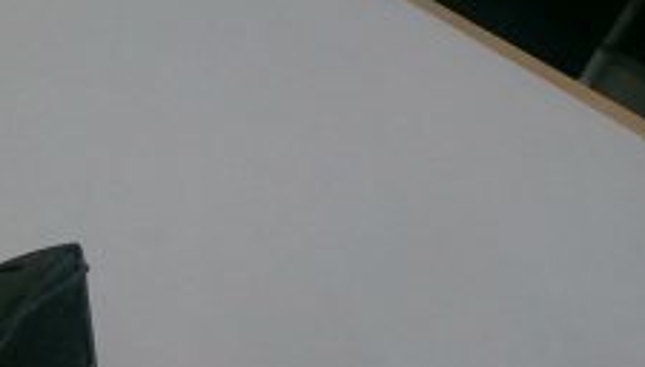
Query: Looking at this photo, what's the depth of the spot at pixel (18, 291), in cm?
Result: 7.7
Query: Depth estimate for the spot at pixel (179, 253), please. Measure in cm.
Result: 19.4
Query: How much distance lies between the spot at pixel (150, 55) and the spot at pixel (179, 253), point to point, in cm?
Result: 12.7
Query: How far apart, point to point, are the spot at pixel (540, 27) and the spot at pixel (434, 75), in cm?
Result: 147.5
